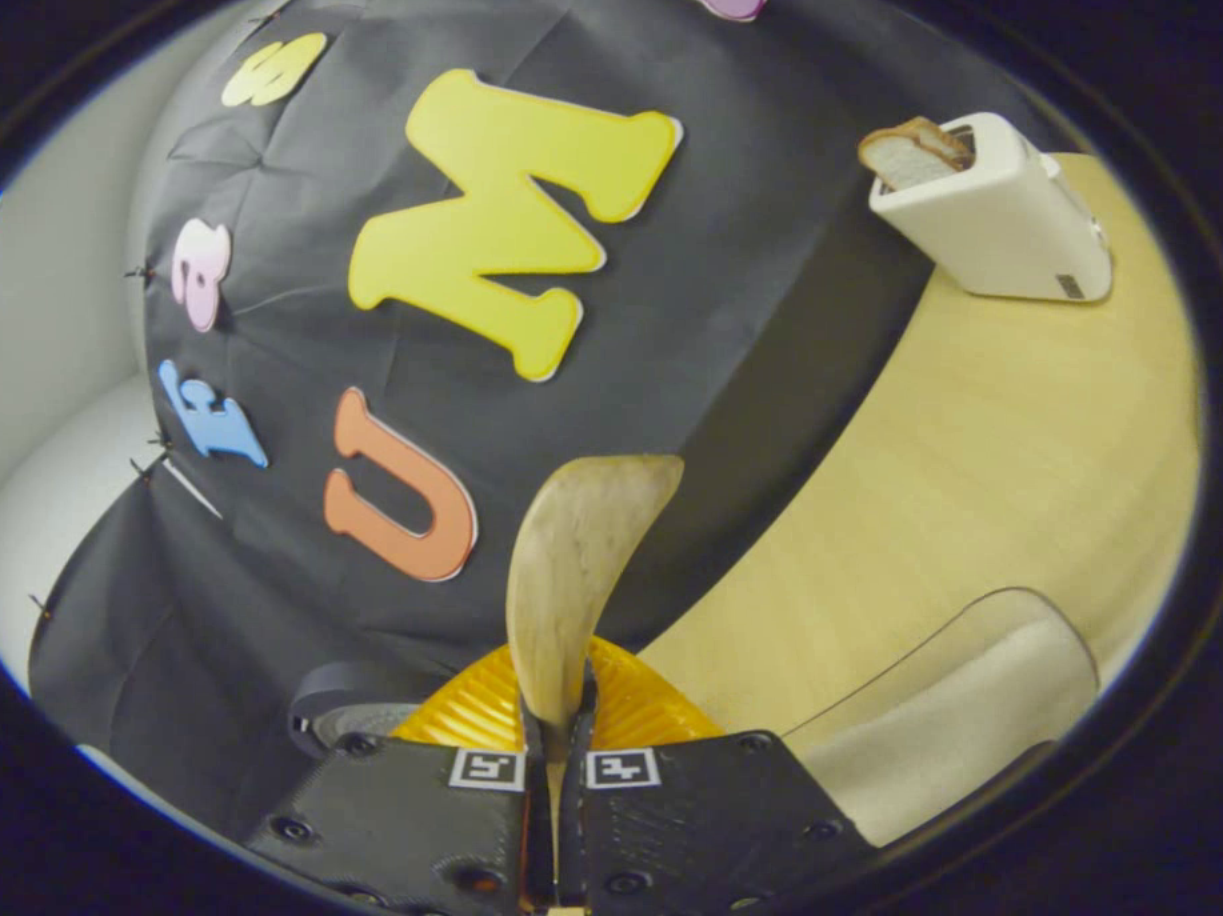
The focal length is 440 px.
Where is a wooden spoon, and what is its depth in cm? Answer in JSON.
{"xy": [578, 556], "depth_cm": 9.2}
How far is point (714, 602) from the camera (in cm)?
57.3
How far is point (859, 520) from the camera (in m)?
0.380
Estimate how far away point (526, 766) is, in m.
0.066
